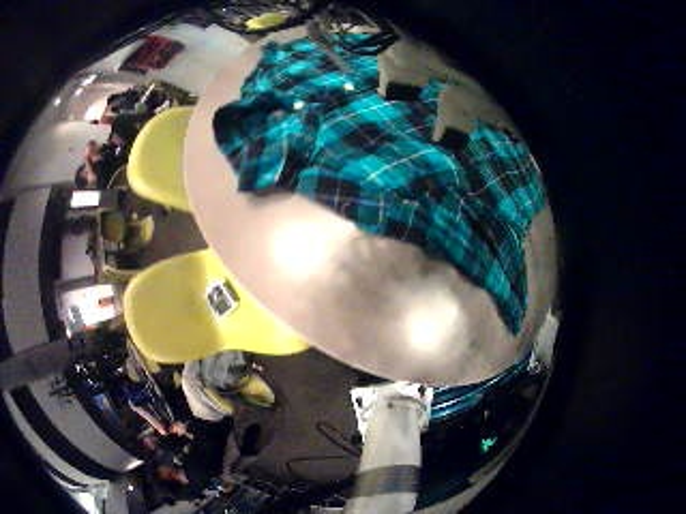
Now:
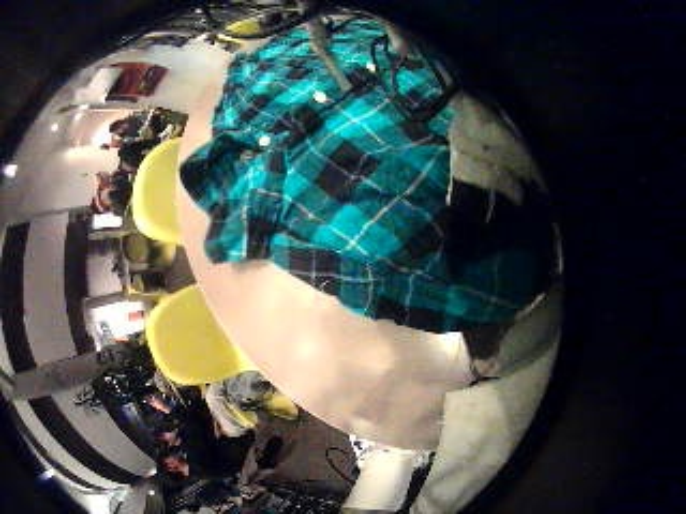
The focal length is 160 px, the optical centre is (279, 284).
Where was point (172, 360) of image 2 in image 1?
[151, 333]
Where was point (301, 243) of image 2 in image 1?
[330, 173]
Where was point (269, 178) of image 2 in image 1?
[304, 129]
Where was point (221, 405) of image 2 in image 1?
[198, 390]
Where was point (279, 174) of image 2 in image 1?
[314, 127]
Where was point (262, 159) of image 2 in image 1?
[297, 117]
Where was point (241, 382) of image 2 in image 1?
[218, 366]
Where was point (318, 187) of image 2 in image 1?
[343, 142]
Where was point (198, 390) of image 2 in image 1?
[172, 379]
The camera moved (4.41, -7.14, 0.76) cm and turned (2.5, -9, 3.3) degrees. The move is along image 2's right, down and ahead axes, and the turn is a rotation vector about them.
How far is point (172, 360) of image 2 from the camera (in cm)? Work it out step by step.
Same point in image 1: (151, 333)
Lens distortion: too large to triangulate
Estimated depth ≈ 57.8 cm
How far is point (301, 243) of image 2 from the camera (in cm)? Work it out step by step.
Same point in image 1: (330, 173)
Lens distortion: too large to triangulate
Estimated depth ≈ 11.6 cm
